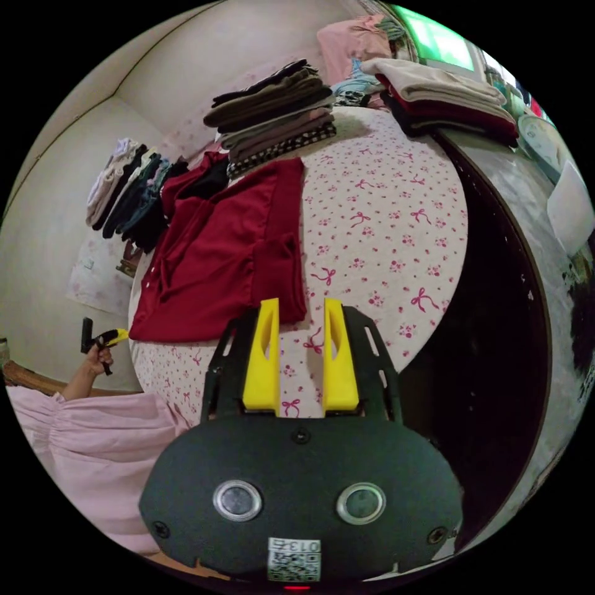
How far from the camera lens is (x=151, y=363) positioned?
0.43 metres

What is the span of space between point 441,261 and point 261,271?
0.29 m

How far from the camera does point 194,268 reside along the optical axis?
0.42 metres

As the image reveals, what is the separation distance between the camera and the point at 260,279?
0.976ft

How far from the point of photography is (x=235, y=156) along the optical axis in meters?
0.45

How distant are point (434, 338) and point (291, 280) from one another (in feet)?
0.73

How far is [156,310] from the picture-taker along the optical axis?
465 mm

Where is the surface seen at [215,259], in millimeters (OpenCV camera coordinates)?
(-203, -107, 388)

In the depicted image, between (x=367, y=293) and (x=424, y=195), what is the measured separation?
225 mm

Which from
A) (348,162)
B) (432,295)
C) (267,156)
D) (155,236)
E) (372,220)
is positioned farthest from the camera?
(155,236)

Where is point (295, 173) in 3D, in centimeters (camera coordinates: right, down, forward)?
(-0.8, -31.3, 35.4)

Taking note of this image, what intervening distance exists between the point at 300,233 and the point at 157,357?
1.766 ft

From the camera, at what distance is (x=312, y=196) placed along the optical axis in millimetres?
332

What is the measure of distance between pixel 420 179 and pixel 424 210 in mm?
93

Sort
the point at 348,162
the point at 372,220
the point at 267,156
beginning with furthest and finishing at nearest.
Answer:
1. the point at 267,156
2. the point at 348,162
3. the point at 372,220

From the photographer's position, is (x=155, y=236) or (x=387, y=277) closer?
(x=387, y=277)

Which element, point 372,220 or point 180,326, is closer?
point 372,220

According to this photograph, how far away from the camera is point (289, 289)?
26.4cm

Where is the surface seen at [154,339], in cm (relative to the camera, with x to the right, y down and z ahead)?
(-45.4, 11.5, 42.6)

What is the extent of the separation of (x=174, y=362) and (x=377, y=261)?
50.8 centimetres

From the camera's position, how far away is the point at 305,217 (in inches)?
12.60

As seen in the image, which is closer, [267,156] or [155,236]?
[267,156]

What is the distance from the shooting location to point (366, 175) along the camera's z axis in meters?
0.29
